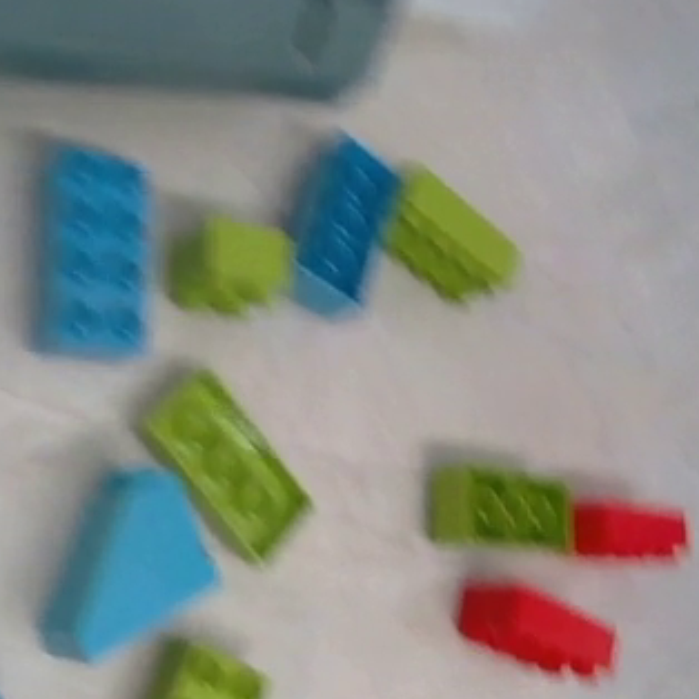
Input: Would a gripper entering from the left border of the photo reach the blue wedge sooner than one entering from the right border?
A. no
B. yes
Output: B. yes
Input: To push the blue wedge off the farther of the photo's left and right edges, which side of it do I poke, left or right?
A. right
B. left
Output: B. left
